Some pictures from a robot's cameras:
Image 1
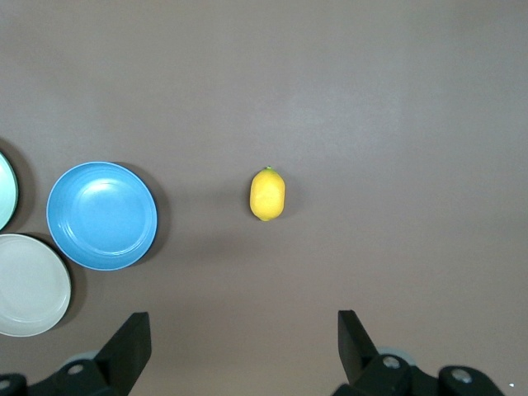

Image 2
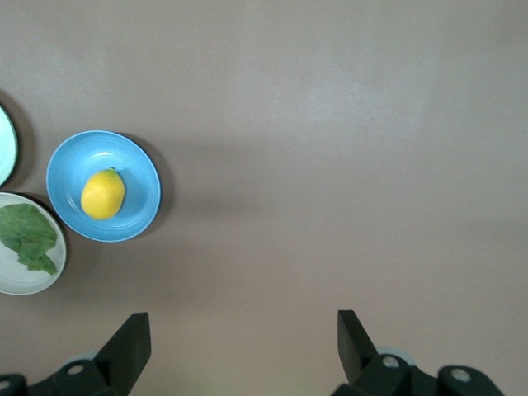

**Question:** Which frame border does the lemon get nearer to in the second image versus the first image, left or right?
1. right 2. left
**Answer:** 2

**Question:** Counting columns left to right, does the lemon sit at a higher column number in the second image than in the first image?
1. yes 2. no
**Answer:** 2

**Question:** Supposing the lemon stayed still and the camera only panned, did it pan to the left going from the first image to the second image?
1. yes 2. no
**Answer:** 2

